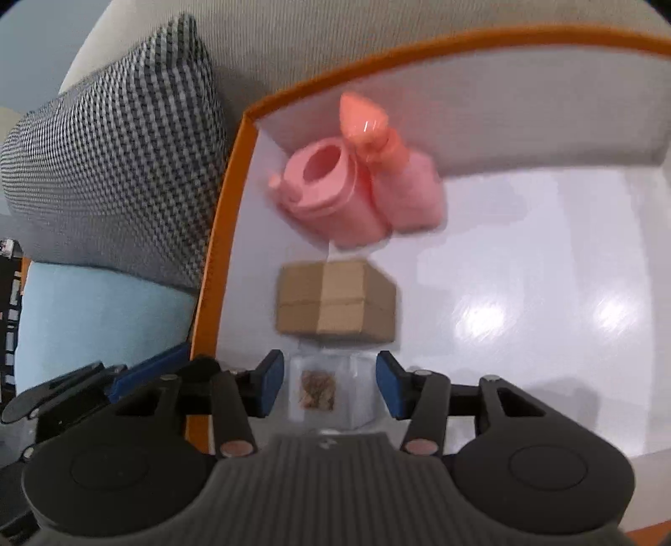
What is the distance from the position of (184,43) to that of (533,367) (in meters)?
0.284

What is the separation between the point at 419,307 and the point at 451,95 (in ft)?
0.418

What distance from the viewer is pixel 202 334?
135 mm

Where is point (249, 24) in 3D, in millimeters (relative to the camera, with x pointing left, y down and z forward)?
(53, -158, 134)

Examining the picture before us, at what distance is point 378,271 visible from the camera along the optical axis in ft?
0.584

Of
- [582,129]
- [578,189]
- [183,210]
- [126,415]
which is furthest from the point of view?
[183,210]

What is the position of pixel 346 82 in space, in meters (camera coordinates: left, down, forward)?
(-0.005, -0.106, 0.138)

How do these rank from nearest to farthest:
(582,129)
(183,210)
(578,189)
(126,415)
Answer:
(126,415) < (582,129) < (578,189) < (183,210)

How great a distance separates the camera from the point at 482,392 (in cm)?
7.6

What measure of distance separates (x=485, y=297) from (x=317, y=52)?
0.181 meters

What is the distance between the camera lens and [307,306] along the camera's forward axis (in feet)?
0.558

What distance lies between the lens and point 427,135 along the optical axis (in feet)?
0.528

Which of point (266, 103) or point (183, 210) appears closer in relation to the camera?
point (266, 103)

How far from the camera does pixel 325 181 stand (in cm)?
16.5

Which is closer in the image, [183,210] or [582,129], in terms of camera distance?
[582,129]

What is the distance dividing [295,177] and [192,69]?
0.104 metres

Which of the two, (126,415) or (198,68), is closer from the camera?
(126,415)

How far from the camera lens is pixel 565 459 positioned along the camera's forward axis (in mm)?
44

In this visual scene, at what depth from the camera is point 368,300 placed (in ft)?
0.535

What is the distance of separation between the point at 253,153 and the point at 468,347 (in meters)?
0.172

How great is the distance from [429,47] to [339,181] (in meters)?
0.087

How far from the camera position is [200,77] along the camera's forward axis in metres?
0.155

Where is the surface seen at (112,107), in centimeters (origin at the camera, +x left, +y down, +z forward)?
(14.4, -11.3, 13.5)
